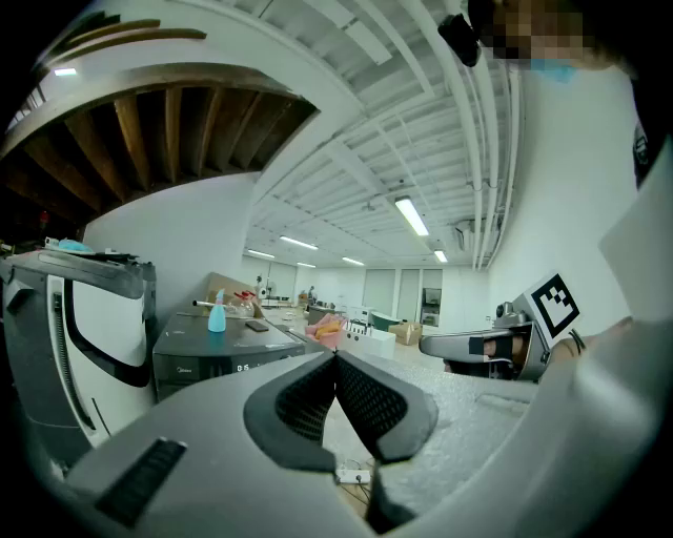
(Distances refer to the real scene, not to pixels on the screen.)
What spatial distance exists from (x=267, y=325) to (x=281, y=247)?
5072 mm

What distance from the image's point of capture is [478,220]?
1.747 m

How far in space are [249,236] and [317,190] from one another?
381.0 cm

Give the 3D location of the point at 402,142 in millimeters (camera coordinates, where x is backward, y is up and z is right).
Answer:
(-1306, 1298, 683)

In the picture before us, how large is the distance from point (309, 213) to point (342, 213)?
70.8cm

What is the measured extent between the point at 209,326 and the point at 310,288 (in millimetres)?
5794

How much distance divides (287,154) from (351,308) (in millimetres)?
5041

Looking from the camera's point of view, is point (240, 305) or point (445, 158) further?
point (445, 158)

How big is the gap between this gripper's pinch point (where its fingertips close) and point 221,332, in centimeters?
80.0

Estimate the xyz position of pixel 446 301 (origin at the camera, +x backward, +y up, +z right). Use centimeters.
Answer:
(-454.2, -107.9, 363.4)

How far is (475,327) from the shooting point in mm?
3779

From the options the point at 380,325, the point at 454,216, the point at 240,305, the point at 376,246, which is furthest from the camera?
the point at 380,325

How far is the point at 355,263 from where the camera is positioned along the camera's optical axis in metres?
5.606

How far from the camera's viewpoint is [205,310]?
0.974 metres

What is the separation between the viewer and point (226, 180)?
157.6 cm

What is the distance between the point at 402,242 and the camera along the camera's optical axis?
404.9cm

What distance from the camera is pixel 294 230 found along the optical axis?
14.382 feet

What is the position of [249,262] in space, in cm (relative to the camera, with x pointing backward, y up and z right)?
(-614.5, 25.6, -358.2)

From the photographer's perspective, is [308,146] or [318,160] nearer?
[308,146]

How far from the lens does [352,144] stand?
4.815ft

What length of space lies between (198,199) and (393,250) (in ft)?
15.890

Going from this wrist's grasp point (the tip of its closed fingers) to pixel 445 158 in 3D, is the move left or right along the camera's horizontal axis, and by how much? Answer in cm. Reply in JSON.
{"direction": "right", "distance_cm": 120.7}

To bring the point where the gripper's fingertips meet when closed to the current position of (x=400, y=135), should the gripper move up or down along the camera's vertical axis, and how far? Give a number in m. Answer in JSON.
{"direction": "up", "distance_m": 1.368}

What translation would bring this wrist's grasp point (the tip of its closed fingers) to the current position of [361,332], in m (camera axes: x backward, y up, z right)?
(-3.146, -1.337, 0.542)

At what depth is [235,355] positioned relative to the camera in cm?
46.4

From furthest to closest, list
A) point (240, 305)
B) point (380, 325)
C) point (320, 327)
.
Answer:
point (380, 325)
point (320, 327)
point (240, 305)
